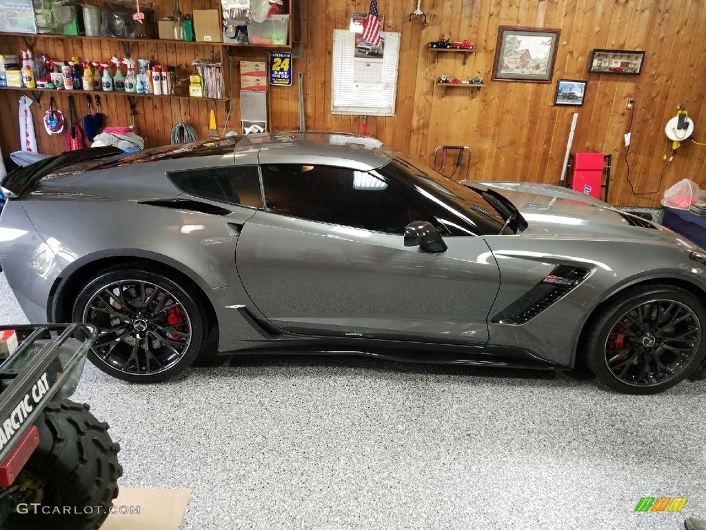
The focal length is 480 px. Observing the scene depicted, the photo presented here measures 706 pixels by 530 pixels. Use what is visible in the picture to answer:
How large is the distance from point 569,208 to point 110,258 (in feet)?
7.73

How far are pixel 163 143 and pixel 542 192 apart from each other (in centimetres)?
406

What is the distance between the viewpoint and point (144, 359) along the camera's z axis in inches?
90.7

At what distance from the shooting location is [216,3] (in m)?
4.71

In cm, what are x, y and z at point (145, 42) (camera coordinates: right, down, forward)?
(-206, -221, 478)

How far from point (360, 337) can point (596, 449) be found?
1117mm

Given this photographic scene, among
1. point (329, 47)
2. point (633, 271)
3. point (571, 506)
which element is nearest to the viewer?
point (571, 506)

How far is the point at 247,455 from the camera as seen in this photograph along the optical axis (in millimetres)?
1947

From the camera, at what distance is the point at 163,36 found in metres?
4.58

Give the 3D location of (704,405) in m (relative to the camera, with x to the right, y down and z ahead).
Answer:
(1.71, 0.68, 2.33)

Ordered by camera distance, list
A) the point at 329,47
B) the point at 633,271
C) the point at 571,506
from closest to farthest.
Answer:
the point at 571,506 → the point at 633,271 → the point at 329,47

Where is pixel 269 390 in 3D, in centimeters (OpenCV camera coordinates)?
(-41, 61, 233)

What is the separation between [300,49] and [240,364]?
366 cm

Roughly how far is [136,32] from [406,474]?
463 centimetres

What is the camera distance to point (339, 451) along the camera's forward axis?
1982 millimetres

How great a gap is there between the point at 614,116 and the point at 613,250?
13.0 feet

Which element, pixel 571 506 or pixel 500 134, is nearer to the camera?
pixel 571 506

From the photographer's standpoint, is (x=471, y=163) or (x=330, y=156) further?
(x=471, y=163)

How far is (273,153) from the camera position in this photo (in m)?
2.27

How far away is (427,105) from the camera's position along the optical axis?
5199 mm

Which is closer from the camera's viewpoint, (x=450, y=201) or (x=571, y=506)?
(x=571, y=506)

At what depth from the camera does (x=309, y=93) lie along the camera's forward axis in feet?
16.8

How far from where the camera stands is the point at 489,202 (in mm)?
2602
